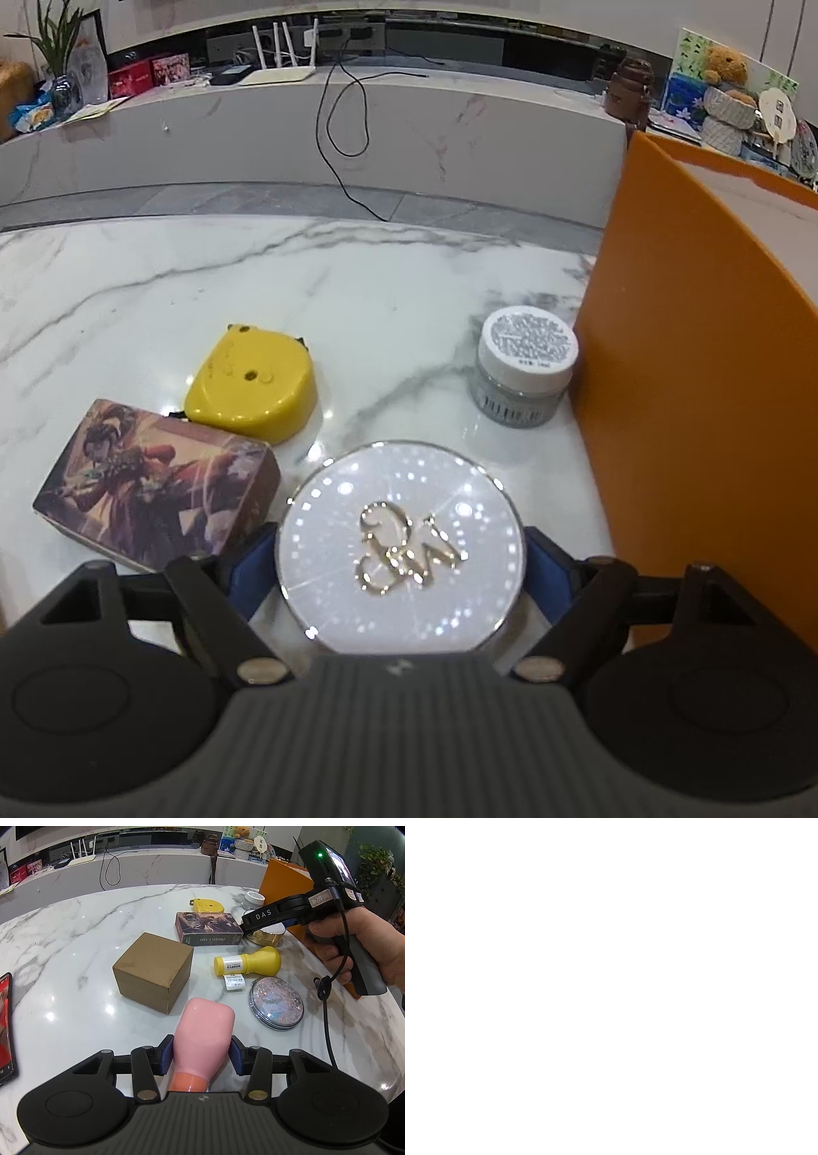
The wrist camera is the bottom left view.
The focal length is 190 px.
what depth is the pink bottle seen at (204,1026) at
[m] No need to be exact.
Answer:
About 0.13 metres
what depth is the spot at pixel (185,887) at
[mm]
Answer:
About 384 millimetres
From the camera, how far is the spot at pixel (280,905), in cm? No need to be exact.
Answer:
About 18 centimetres
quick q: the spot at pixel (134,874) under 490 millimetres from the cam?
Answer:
No
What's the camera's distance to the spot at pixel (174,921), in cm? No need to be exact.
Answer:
About 29 centimetres
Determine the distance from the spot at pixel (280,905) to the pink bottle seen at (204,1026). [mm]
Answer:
About 157 millimetres
